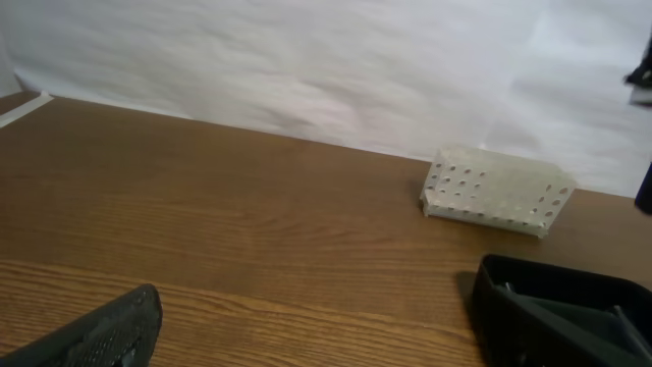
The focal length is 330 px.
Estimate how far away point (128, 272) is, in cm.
31.0
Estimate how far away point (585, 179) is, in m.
0.645
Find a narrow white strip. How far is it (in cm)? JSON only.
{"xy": [44, 98], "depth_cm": 61.7}
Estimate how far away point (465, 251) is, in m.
0.419
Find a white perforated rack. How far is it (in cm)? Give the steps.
Location: (492, 189)
Opposite edges: (427, 177), (564, 203)
Size in pixels = sqrt((564 - 427)^2 + (203 - 177)^2) = 139 px
Real size: about 19.4 cm
Depth = focal length * real size / size in pixels = 330 * 19.4 / 139 = 46.1 cm
